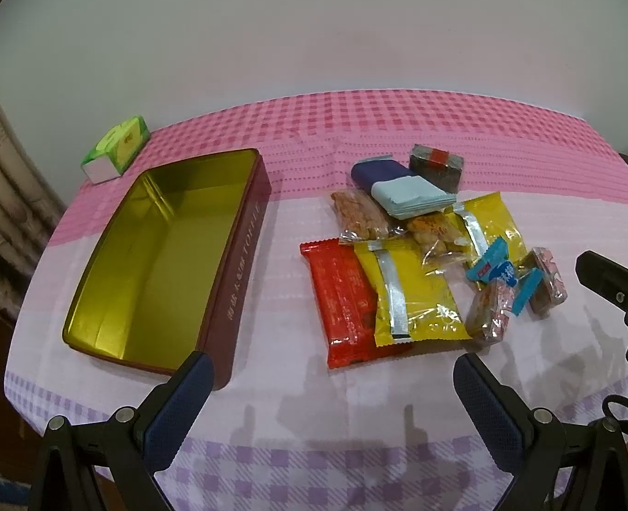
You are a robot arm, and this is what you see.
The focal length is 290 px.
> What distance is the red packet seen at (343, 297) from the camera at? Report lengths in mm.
I'd estimate 208 millimetres.
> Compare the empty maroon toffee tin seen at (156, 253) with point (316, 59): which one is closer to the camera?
Looks like the empty maroon toffee tin seen at (156, 253).
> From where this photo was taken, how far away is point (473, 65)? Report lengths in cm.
Looks like 39 centimetres.
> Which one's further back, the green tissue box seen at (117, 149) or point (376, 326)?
Probably the green tissue box seen at (117, 149).
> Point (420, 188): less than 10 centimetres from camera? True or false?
False.
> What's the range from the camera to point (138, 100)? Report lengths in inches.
Its depth is about 18 inches.
